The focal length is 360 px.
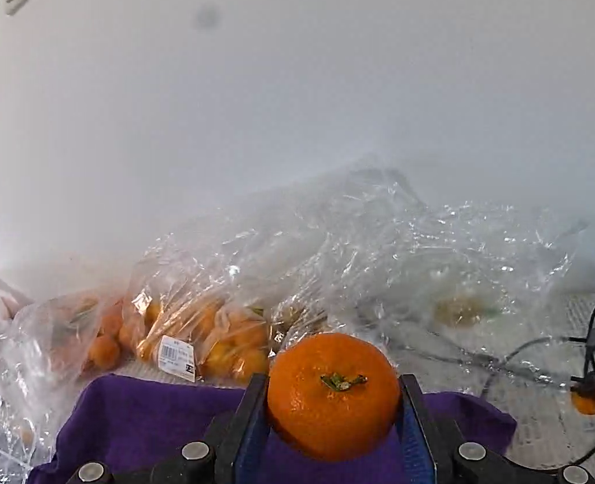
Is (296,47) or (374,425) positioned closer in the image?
(374,425)

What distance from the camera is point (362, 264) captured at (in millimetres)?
298

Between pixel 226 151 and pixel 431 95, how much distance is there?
200 millimetres

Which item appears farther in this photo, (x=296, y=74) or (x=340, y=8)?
(x=296, y=74)

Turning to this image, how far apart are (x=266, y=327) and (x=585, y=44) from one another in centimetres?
41.7

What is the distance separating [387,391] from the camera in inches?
3.74

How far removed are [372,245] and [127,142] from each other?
288 millimetres

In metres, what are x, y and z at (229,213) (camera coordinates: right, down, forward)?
(-0.067, -0.029, 0.346)

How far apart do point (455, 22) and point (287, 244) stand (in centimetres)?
25.4

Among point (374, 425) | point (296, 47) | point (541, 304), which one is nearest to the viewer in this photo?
point (374, 425)

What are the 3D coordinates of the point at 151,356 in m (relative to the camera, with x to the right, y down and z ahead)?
(-0.160, 0.118, 0.350)

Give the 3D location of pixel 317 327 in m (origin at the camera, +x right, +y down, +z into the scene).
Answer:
(0.016, 0.071, 0.292)

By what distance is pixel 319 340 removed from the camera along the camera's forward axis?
0.108 m

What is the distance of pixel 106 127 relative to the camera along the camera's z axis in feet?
1.166

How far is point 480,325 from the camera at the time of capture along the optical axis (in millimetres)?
277

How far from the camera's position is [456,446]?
0.222 ft

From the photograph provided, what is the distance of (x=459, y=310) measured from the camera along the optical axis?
0.284m

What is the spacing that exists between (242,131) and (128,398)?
27.4 cm

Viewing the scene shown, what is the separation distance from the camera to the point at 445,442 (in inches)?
2.75

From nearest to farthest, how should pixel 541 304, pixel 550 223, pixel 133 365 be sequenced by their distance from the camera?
pixel 550 223, pixel 541 304, pixel 133 365

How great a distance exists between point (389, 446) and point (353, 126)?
0.871 ft

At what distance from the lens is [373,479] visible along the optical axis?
19.9 centimetres

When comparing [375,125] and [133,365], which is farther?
[133,365]
